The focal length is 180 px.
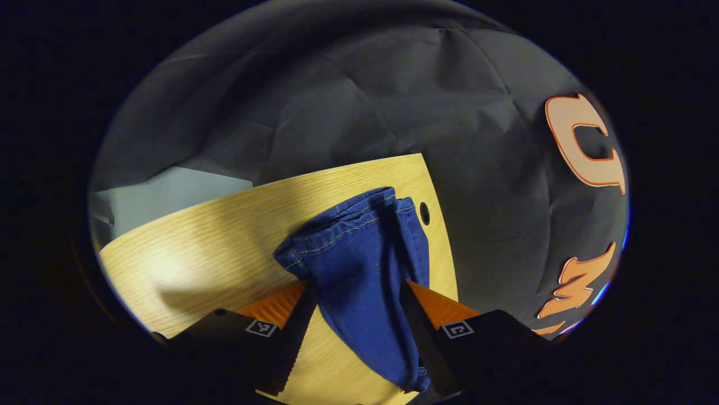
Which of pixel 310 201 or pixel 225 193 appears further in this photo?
pixel 225 193

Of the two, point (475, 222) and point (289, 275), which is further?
point (475, 222)

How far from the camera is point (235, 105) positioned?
1.014 ft

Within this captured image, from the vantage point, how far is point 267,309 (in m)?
0.082

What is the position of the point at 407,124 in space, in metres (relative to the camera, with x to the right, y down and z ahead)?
(0.135, -0.268, 0.454)

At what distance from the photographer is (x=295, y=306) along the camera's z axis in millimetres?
94

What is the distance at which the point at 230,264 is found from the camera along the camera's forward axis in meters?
0.105

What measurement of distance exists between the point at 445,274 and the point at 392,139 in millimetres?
505

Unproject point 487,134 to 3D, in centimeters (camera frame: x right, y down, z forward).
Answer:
(32.4, -20.8, 33.7)

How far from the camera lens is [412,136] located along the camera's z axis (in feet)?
1.583

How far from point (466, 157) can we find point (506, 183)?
0.138 metres

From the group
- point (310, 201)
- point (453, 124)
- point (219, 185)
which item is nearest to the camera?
point (310, 201)

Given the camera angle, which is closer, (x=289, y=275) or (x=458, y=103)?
(x=289, y=275)

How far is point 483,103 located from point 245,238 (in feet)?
1.792

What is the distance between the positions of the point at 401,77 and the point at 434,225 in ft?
1.493

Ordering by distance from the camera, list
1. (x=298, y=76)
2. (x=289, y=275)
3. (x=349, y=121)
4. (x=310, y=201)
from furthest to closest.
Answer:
(x=349, y=121) > (x=298, y=76) > (x=310, y=201) > (x=289, y=275)

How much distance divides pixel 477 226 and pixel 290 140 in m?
0.684

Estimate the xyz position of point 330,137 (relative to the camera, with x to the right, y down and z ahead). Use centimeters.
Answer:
(-9.6, -25.2, 53.5)

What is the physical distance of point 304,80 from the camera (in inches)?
12.85

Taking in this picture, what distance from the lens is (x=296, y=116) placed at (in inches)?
17.69

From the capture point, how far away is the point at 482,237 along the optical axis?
1.491ft

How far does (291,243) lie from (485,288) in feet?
2.287

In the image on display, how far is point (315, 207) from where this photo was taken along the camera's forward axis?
0.180 m
